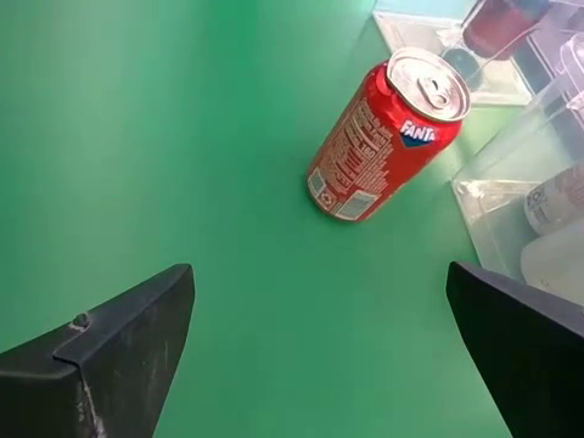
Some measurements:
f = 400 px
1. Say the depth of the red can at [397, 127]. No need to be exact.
9 in.
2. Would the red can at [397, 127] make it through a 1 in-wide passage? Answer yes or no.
No.
